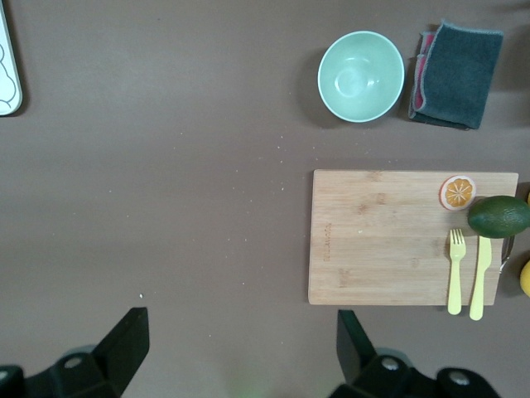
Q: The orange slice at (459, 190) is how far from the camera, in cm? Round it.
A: 51 centimetres
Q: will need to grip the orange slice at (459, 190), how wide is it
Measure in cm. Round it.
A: 6 centimetres
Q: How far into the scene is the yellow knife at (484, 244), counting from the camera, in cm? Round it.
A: 53 centimetres
